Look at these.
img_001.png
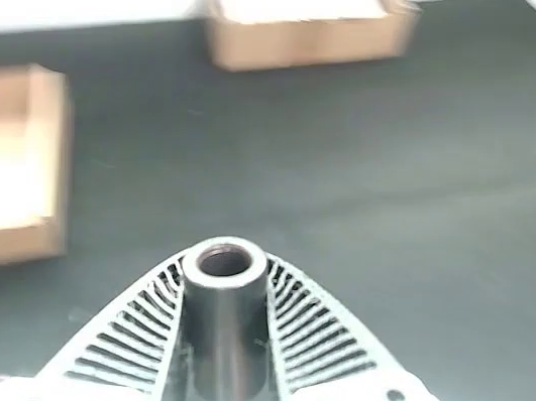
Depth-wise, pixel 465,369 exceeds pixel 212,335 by 173 mm.
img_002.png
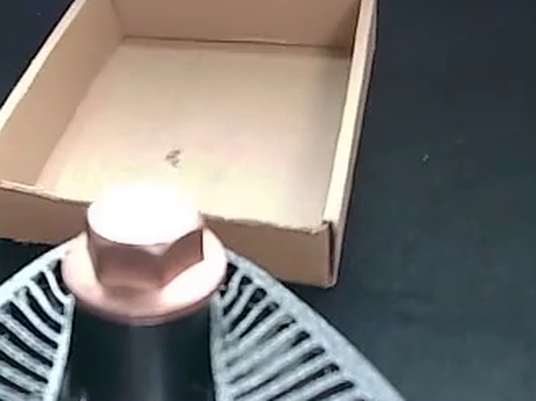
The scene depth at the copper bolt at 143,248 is 104 mm.
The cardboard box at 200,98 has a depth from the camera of 382 mm.
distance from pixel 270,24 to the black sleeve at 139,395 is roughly 316 mm
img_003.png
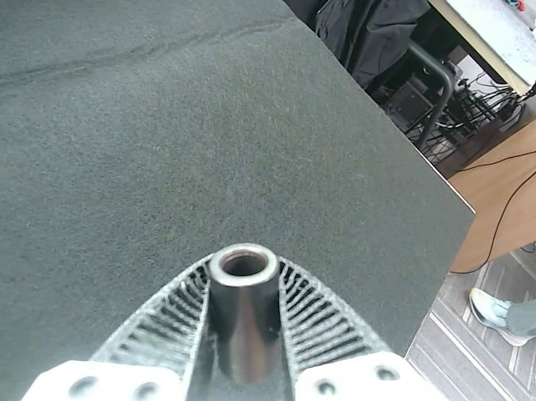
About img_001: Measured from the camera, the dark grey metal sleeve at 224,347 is 112 mm away.
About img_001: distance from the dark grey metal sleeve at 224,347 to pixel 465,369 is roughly 223 mm
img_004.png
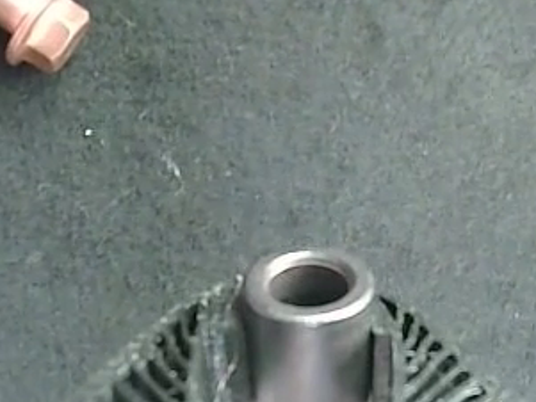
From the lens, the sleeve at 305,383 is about 118 mm away.
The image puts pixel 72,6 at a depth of 174 mm.
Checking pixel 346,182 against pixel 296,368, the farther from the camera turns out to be pixel 346,182.
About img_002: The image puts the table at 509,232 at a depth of 318 mm.
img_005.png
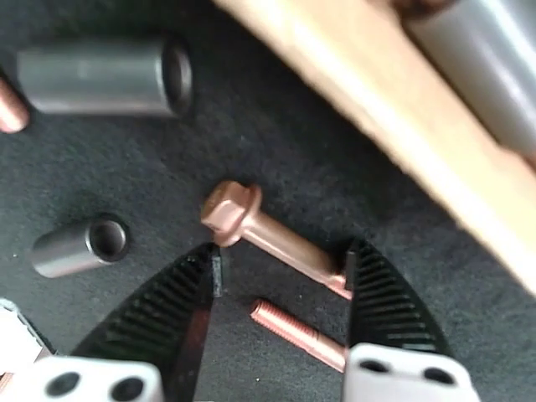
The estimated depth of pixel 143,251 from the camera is 160 mm.
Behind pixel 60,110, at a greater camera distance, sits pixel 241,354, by 93 mm.
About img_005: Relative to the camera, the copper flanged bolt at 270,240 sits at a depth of 127 mm.
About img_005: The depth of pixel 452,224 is 122 mm.
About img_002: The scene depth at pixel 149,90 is 389 mm.
